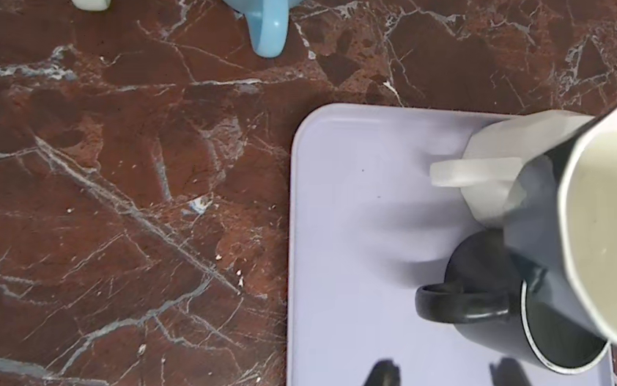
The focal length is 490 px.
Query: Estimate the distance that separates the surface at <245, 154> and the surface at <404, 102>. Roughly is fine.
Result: 5in
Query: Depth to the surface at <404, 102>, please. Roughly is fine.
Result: 15in
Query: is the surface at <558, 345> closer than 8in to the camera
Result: no
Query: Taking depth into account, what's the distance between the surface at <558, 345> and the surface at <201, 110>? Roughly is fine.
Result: 10in
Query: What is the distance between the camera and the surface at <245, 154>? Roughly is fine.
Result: 14in
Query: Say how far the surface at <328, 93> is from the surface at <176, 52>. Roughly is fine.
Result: 4in
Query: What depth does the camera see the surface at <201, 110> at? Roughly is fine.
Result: 14in
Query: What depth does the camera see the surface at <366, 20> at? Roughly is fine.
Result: 15in
